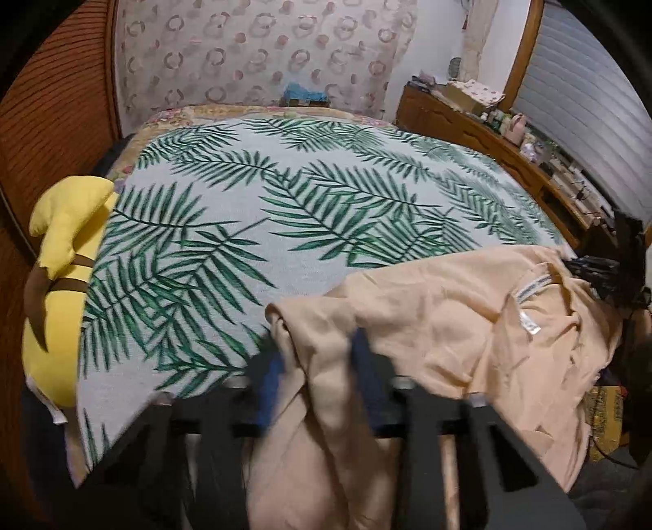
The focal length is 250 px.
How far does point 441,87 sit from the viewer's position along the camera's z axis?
1.40 meters

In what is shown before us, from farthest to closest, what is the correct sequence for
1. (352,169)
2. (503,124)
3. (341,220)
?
1. (503,124)
2. (352,169)
3. (341,220)

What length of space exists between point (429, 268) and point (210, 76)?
2.04 m

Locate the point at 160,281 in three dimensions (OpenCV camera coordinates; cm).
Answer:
(-9.9, 0.5, 13.4)

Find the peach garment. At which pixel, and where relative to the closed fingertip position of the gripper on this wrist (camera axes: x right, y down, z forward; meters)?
[448,322], offset (0.073, -0.007, -0.004)

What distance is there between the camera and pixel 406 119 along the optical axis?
1.82 m

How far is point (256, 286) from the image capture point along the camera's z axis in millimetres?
147

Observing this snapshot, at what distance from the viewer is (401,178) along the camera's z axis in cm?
26.3

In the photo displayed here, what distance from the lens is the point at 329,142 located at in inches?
11.28

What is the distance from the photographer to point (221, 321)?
5.06 inches

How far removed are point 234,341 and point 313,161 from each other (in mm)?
202

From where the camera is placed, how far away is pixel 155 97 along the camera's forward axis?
1242 millimetres

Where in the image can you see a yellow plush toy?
(65, 261)

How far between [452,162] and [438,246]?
0.24 metres

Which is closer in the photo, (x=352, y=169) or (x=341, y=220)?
(x=341, y=220)

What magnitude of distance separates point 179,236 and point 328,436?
0.15 metres

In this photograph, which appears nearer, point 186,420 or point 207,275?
point 186,420

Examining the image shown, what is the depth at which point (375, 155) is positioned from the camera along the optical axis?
28.8 centimetres

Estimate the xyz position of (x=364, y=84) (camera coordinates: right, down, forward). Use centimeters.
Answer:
(36.6, -156.7, 163.1)
